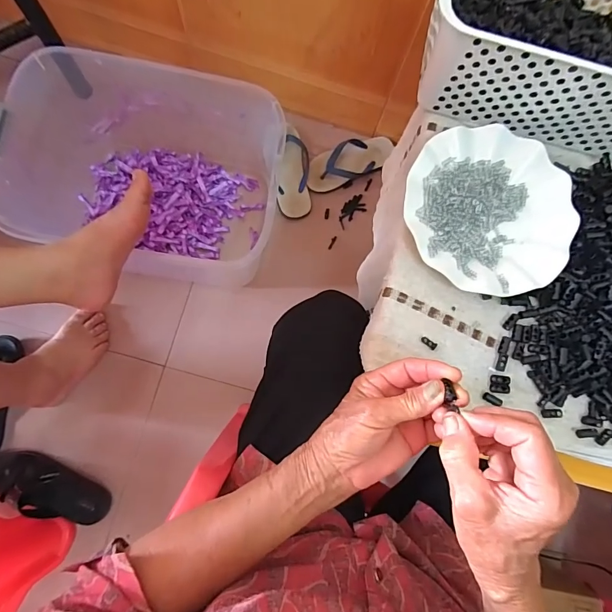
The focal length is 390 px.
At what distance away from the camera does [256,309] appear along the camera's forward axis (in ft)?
2.950

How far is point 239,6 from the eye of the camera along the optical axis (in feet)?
2.488

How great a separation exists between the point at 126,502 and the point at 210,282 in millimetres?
498

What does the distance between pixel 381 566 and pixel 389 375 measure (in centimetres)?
19.0

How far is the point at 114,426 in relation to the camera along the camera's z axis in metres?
0.808

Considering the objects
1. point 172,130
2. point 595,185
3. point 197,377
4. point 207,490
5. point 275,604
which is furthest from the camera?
point 172,130

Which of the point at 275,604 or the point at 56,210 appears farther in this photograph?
the point at 56,210

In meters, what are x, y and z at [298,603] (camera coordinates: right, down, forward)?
(-0.005, 0.222, 0.270)

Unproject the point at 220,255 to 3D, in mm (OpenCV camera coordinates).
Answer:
(-197, -113, 908)

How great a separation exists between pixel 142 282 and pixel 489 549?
0.808m

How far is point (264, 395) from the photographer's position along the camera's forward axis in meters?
0.498

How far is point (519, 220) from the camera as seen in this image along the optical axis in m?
0.431

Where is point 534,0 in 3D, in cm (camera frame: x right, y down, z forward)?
(25.7, -34.1, 45.8)

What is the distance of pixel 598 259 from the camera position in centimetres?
40.7

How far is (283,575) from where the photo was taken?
329mm

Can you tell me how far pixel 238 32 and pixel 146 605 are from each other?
0.933 meters

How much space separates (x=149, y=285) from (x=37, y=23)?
513mm

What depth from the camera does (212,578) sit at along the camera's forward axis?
28.5 centimetres

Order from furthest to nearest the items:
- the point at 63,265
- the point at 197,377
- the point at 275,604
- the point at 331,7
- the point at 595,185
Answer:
1. the point at 197,377
2. the point at 331,7
3. the point at 63,265
4. the point at 595,185
5. the point at 275,604

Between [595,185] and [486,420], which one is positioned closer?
[486,420]

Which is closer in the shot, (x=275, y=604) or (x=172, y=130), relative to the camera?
(x=275, y=604)

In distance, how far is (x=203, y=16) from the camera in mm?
796

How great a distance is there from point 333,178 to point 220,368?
1.714ft
